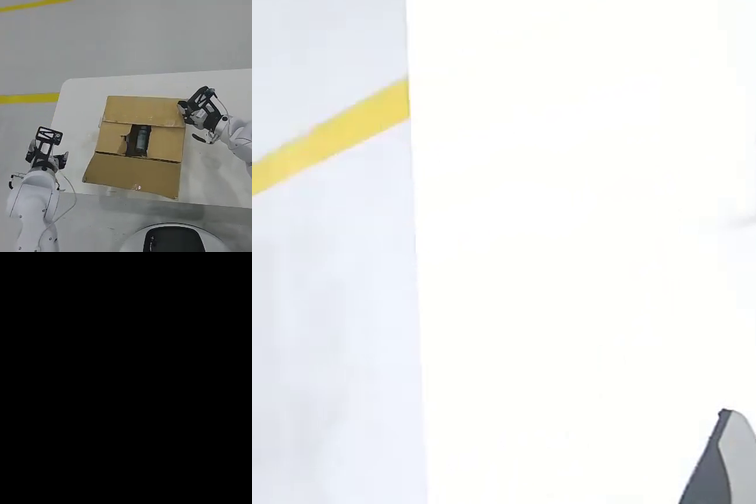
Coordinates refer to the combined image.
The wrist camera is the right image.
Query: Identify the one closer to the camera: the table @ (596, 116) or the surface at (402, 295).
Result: the table @ (596, 116)
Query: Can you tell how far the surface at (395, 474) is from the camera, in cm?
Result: 112.8 centimeters
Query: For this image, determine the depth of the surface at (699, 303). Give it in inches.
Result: 12.6 inches
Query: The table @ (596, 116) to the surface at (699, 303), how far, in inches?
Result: 5.3 inches
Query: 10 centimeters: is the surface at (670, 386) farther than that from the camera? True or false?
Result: true
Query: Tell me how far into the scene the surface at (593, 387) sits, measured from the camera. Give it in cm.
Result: 33.6 centimeters
